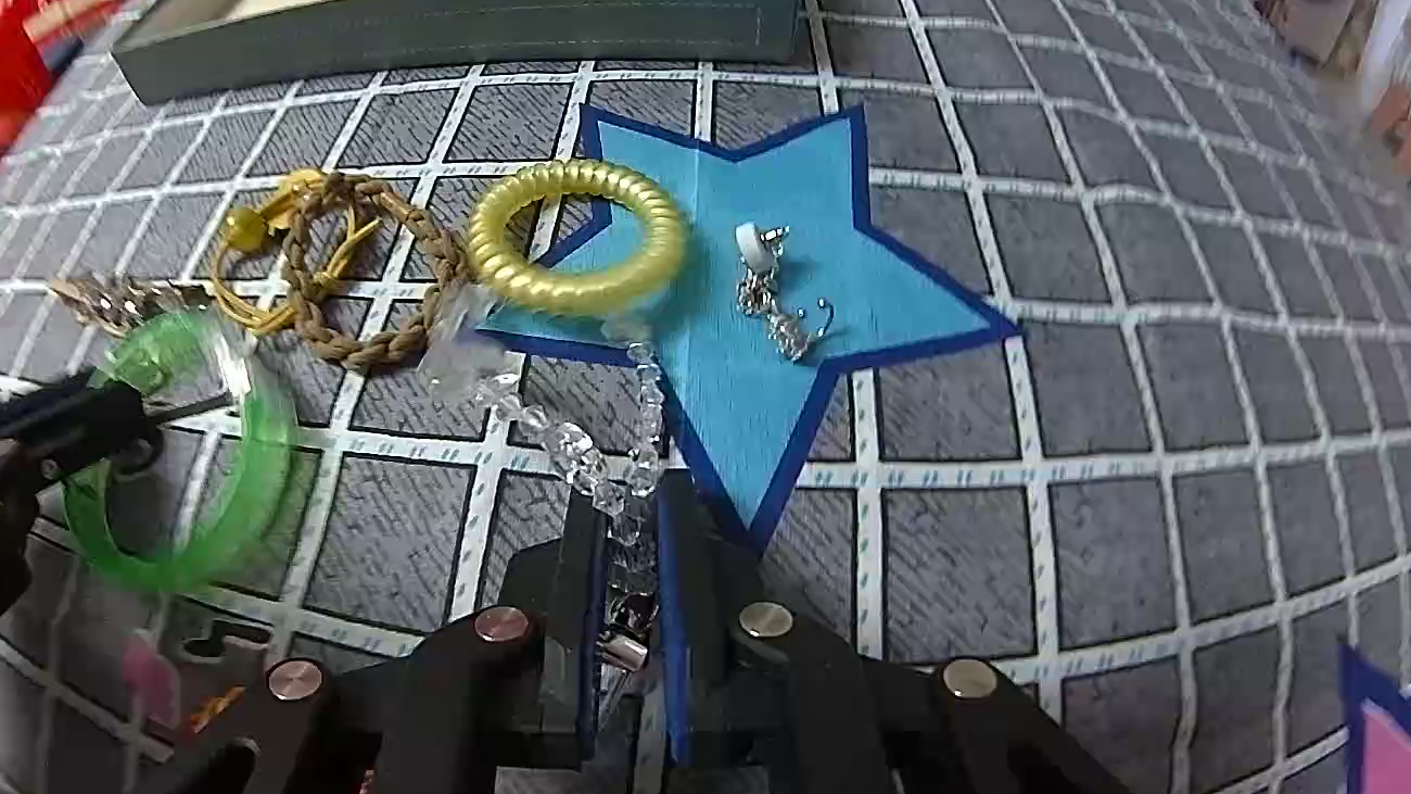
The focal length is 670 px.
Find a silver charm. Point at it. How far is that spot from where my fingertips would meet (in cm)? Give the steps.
Where the fingertips would meet: pixel (629, 510), depth ≈ 12.9 cm
Silver charm: pixel (760, 248), depth ≈ 15.1 cm
Forward = object depth - fingertip depth = 15.1 - 12.9 = 2.2 cm
Right of the fingertips ≈ 3.0 cm
Down from the fingertips ≈ -5.4 cm
Distance = sqrt(forward^2 + right^2 + down^2) = sqrt(2.2^2 + 3.0^2 + (-5.4)^2) = 6.6 cm
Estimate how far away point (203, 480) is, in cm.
14.2
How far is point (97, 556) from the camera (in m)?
0.123
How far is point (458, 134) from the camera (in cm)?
20.0
